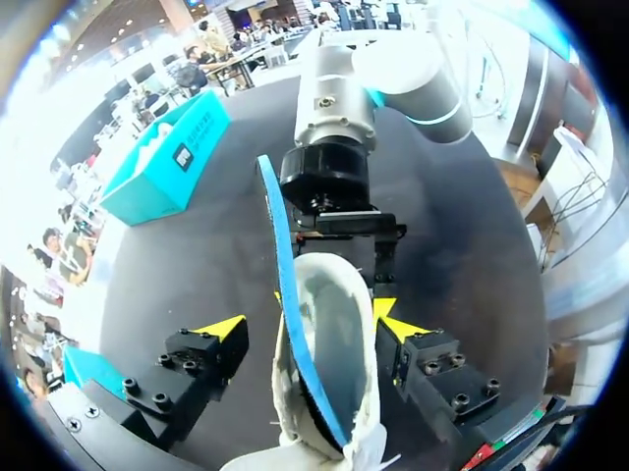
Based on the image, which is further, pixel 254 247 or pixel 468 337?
pixel 254 247

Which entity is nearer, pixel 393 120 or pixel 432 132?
pixel 432 132

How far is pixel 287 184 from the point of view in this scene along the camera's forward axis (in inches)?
5.63

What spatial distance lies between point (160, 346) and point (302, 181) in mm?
366

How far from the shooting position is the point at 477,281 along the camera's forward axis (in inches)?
7.83

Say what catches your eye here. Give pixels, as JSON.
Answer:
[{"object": "white shoe", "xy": [344, 334]}]

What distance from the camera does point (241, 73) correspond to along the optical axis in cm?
208.5

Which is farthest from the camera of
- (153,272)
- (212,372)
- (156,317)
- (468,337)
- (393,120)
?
(393,120)

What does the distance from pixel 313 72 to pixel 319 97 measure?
62 millimetres

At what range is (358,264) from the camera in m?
0.251

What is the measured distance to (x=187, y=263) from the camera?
0.320 meters

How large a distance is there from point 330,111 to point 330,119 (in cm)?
1.1

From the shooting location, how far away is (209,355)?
0.066 m

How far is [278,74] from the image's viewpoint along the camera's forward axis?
179.6 cm

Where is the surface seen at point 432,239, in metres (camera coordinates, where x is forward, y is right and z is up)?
(0.240, 0.156, 0.001)

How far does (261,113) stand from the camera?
517 mm

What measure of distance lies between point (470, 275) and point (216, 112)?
690 mm

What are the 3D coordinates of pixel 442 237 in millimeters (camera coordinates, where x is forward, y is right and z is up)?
(237, 172, 3)
